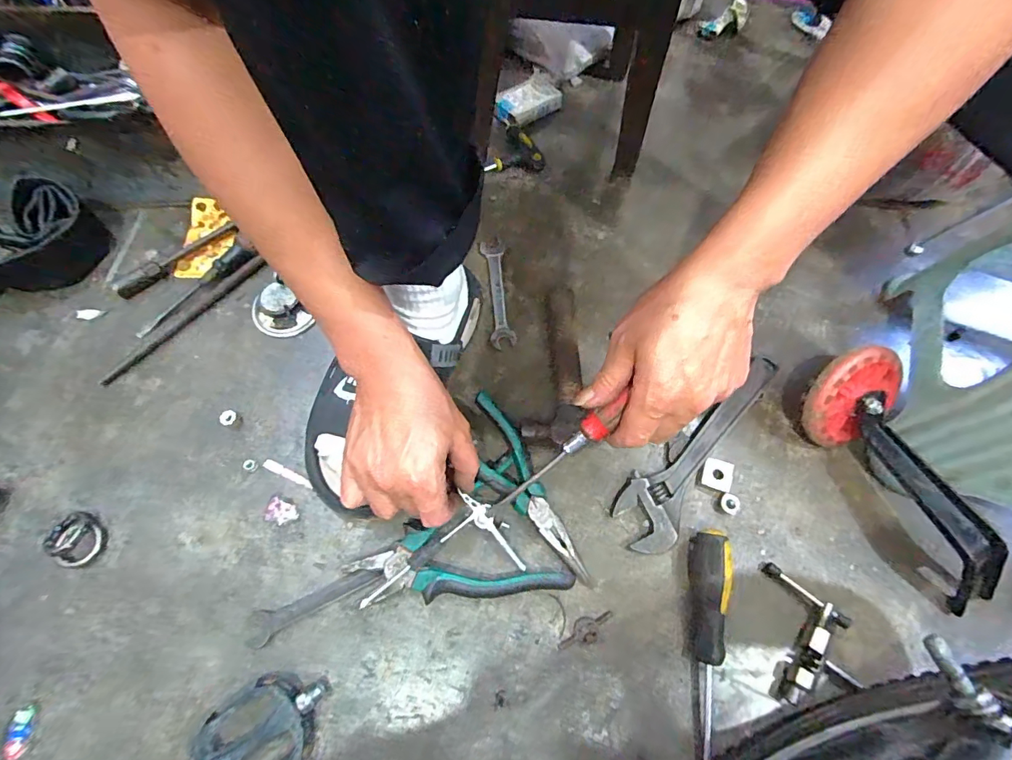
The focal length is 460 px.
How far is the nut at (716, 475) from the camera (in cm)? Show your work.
Edges: (701, 471), (733, 480)
True size ≈ 3.2 cm
Size in pixels = √((733 - 701)² + (480 - 471)²) = 33 px
Distance = focal length · true size / size in pixels = 460 · 3.2 / 33 = 44.6 cm
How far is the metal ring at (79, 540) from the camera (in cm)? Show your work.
Edges: (98, 517), (57, 563)
True size ≈ 5.3 cm
Size in pixels = √((98 - 57)² + (563 - 517)²) = 62 px
Distance = focal length · true size / size in pixels = 460 · 5.3 / 62 = 39.3 cm
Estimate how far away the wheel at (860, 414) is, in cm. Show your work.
Edges: (830, 360), (969, 601)
True size ≈ 25.0 cm
Size in pixels = √((969 - 830)² + (601 - 360)²) = 278 px
Distance = focal length · true size / size in pixels = 460 · 25.0 / 278 = 41.4 cm
